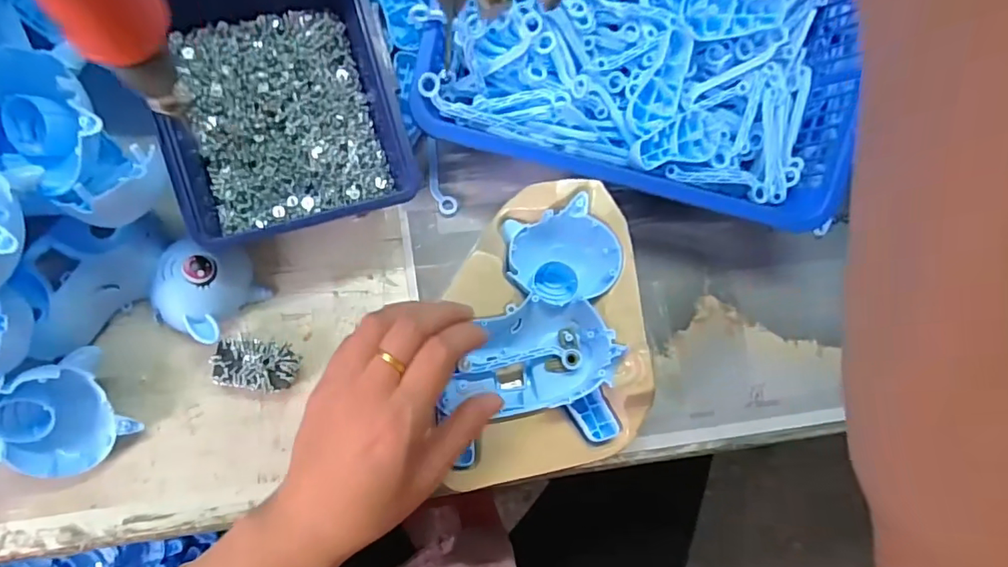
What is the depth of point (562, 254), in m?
0.342
